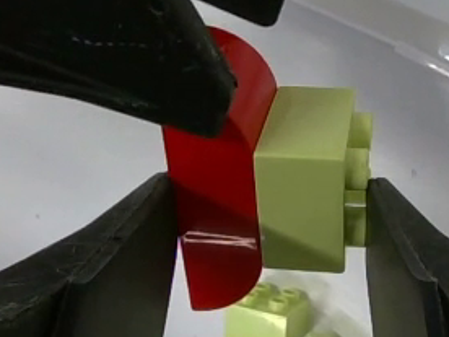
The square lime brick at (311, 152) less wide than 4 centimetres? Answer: yes
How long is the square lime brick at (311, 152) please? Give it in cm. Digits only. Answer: 4.2
